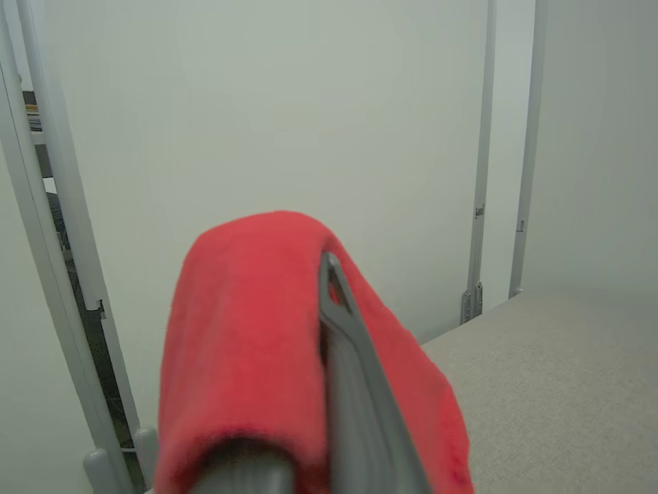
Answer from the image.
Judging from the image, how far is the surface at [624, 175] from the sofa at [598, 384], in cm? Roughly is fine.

Around 54 cm.

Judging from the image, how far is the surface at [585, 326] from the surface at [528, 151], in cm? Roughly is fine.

Around 53 cm.

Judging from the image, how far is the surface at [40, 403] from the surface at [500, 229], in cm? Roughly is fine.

Around 120 cm.

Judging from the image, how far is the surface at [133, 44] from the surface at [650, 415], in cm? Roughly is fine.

Around 85 cm.

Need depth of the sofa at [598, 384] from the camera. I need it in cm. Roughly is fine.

Around 48 cm.

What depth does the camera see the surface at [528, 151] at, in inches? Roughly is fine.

Around 37 in.

